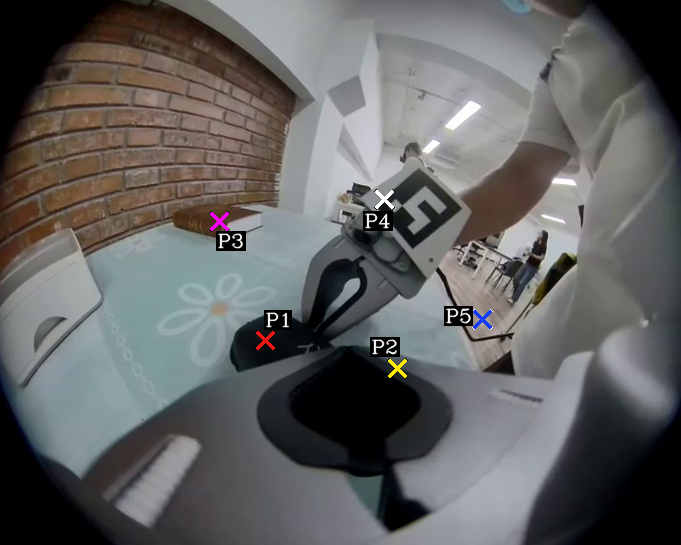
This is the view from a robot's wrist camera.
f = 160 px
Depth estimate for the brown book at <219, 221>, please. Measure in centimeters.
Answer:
30.9 centimetres
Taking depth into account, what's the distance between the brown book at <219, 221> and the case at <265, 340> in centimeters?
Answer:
34.8 centimetres
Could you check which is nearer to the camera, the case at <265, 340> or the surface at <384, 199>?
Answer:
the case at <265, 340>
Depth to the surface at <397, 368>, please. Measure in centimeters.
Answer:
7.6 centimetres
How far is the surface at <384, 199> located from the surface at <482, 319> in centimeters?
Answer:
238.8 centimetres
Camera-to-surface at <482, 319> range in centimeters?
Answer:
161.4 centimetres
